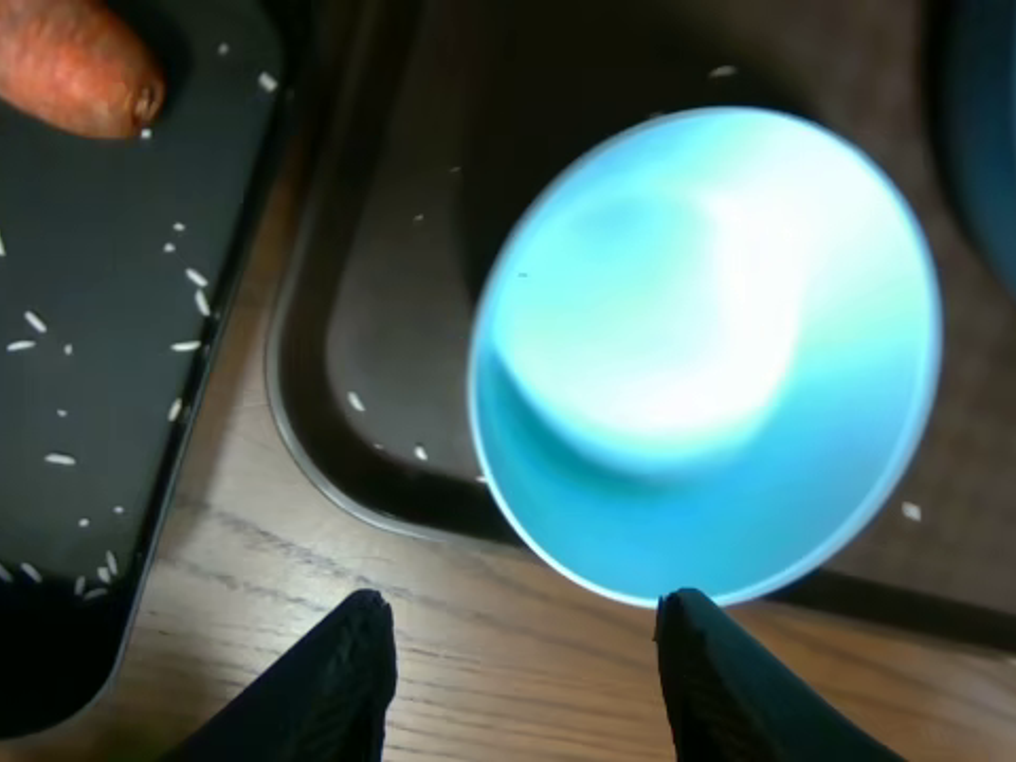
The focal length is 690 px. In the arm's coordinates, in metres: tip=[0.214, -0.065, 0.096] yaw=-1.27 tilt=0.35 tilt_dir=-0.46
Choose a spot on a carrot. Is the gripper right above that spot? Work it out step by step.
Carrot: at (51, 51)
Going straight down, the gripper lands at: (424, 425)
Error right in the picture ≈ -0.076 m
Error up in the picture ≈ 0.087 m
Picture right, in the arm's axes = (cos(yaw), sin(yaw)) = (cos(-1.27), sin(-1.27)) = (0.296, -0.955)
Picture up, in the arm's axes = (-sin(yaw), cos(yaw)) = (0.955, 0.296)
Move = error right × picture right + error up × picture up = -0.076 × (0.296, -0.955) + 0.087 × (0.955, 0.296) = (0.061, 0.098) m
New position = tip + move = (0.214, -0.065) + (0.061, 0.098) = (0.275, 0.033) m
Length of the move = √(0.061² + 0.098²) = 0.115 m
Lined up (within 0.02 m)? 0.115 ≥ 0.02, so no
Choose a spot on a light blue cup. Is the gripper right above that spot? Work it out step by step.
Light blue cup: at (710, 331)
Going straight down, the gripper lands at: (424, 425)
Error right in the picture ≈ 0.086 m
Error up in the picture ≈ 0.026 m
Picture right, in the arm's axes = (cos(yaw), sin(yaw)) = (cos(-1.27), sin(-1.27)) = (0.296, -0.955)
Picture up, in the arm's axes = (-sin(yaw), cos(yaw)) = (0.955, 0.296)
Move = error right × picture right + error up × picture up = 0.086 × (0.296, -0.955) + 0.026 × (0.955, 0.296) = (0.050, -0.074) m
New position = tip + move = (0.214, -0.065) + (0.050, -0.074) = (0.264, -0.139) m
Length of the move = √(0.050² + (-0.074)²) = 0.089 m
Lined up (within 0.02 m)? 0.089 ≥ 0.02, so no
